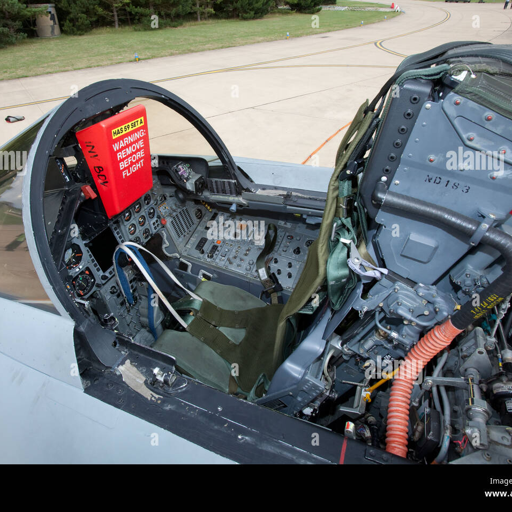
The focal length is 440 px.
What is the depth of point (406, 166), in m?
0.969
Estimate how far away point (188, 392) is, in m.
1.088
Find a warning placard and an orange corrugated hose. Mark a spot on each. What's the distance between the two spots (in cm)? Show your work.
Warning placard: at (119, 158), depth ≈ 142.9 cm
Orange corrugated hose: at (407, 382), depth ≈ 105.7 cm
Gap in the image plane ≈ 100.8 cm
Depth gap = 142.9 - 105.7 = 37.2 cm
Straight-line distance = √(gap in the image plane² + depth gap²) = √(100.8² + 37.2²) = 107.4 cm
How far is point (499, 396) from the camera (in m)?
0.955
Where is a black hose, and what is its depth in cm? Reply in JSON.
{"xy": [467, 229], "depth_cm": 90.9}
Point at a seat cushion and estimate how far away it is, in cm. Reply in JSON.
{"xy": [200, 350], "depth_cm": 151.8}
